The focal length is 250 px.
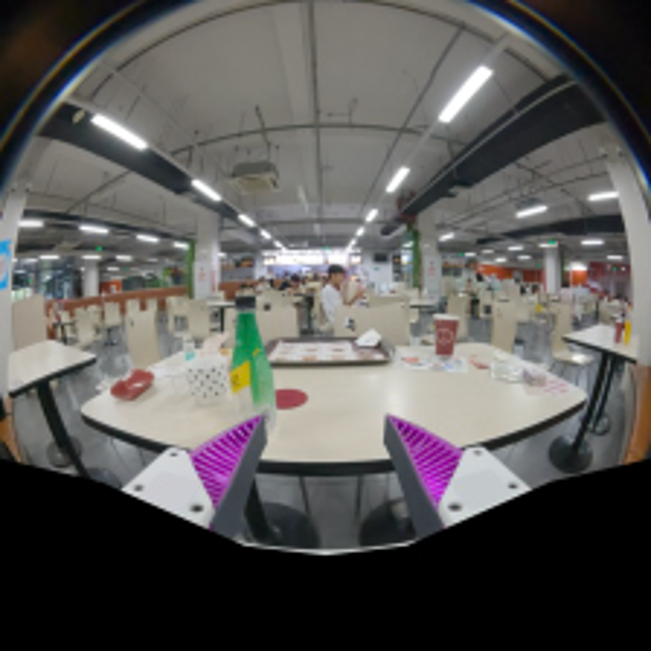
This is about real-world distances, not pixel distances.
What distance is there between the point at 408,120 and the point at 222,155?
3356mm

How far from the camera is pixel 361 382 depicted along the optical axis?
566 millimetres

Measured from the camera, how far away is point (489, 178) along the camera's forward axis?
4.118 meters

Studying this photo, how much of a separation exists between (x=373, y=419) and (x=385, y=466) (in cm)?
11.2

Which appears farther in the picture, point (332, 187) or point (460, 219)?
point (460, 219)

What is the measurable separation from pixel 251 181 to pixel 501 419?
4.806 m

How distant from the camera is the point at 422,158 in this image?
13.393 feet

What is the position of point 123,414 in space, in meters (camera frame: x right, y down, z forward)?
(-0.394, 0.174, 0.343)

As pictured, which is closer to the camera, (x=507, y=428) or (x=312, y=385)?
(x=507, y=428)

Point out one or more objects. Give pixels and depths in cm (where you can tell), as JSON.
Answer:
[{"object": "dark tray", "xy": [326, 353], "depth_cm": 78.9}, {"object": "green bottle", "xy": [251, 356]}, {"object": "person", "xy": [332, 300]}, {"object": "clear glass", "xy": [204, 373]}, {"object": "pale round desk", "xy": [344, 422], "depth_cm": 39.0}]

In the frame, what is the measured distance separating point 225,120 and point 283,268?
17.443 ft

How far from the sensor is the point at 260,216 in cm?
712.7

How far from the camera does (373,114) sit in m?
2.777

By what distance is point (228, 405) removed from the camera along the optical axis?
0.441m

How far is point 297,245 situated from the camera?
312.68 inches

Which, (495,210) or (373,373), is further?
(495,210)

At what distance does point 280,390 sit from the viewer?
20.43 inches

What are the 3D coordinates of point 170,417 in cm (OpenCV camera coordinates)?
(-28.3, 16.8, 37.0)
